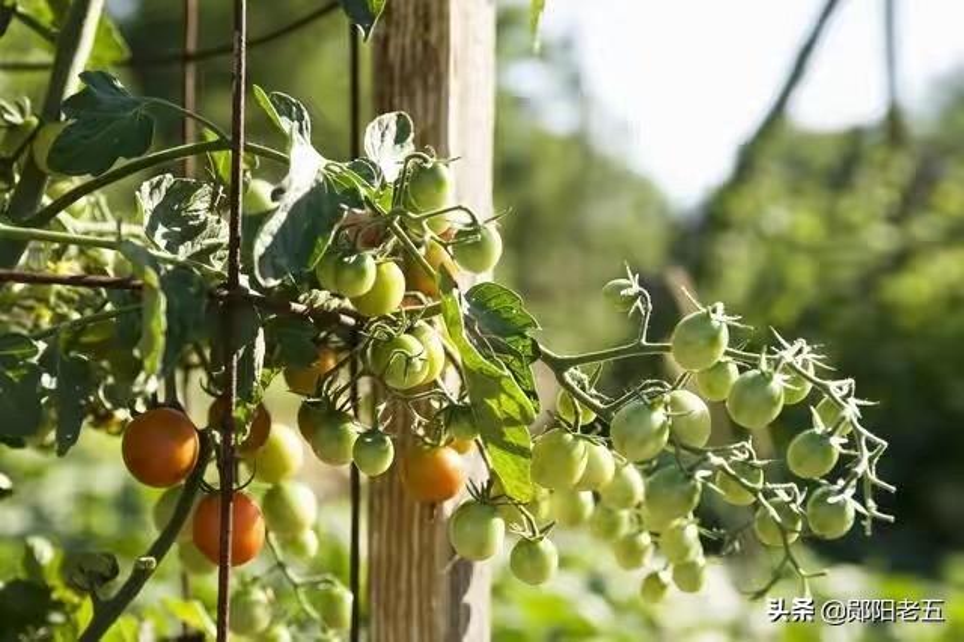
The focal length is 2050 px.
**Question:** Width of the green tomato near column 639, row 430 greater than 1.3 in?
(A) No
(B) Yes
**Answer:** A

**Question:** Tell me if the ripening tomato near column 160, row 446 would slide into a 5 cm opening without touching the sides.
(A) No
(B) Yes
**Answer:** B

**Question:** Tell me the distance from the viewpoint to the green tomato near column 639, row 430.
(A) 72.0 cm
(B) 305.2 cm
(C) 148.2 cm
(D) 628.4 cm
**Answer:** A

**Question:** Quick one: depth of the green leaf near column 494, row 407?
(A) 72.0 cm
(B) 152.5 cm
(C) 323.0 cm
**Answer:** A

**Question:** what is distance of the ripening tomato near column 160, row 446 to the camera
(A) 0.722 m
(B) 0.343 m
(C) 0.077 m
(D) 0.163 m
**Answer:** A

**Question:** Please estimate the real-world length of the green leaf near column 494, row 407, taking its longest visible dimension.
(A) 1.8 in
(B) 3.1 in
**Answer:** B

